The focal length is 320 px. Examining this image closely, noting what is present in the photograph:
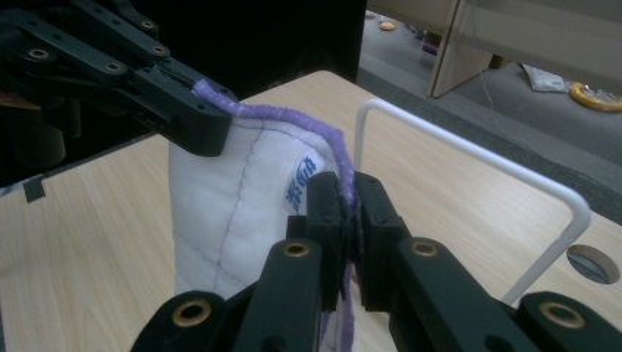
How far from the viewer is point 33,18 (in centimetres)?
12.7

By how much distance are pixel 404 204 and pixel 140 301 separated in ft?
1.07

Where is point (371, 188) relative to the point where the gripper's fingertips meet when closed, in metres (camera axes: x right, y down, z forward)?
(0.009, -0.003, -0.019)

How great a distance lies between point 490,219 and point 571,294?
10.7 cm

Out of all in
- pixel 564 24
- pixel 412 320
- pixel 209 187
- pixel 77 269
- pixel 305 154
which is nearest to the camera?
pixel 412 320

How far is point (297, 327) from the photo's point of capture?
1.90 inches

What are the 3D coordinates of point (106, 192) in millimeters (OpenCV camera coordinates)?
(-280, 23, 434)

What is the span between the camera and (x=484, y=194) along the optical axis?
42.8 cm

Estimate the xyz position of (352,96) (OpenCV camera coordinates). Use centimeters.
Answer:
(8.1, -15.2, 60.7)

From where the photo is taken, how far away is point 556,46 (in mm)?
1237

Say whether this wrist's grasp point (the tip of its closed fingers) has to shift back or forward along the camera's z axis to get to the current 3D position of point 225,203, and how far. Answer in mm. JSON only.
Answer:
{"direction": "forward", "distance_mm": 28}

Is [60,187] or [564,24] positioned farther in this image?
[564,24]

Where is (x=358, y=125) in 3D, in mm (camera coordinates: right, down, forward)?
(39, -41, 259)

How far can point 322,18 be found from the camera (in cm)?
140.3

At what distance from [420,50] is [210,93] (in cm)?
228.4

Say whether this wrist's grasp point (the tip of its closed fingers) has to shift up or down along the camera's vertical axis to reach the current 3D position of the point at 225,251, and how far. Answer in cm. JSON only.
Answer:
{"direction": "down", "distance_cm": 2.9}

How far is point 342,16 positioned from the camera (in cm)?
135.5

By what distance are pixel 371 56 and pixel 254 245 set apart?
84.89 inches

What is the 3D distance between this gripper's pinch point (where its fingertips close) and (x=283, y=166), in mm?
21

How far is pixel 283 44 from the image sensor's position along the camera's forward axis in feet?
4.70

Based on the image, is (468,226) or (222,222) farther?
(468,226)

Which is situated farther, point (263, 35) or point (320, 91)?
point (263, 35)

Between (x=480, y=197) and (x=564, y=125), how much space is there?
1.53m

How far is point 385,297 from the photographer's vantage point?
78 millimetres

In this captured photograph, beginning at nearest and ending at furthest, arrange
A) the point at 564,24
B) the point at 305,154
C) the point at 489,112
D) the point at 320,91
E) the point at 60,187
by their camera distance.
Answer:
the point at 305,154
the point at 60,187
the point at 320,91
the point at 564,24
the point at 489,112

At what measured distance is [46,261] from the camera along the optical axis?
0.36m

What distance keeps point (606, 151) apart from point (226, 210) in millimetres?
1847
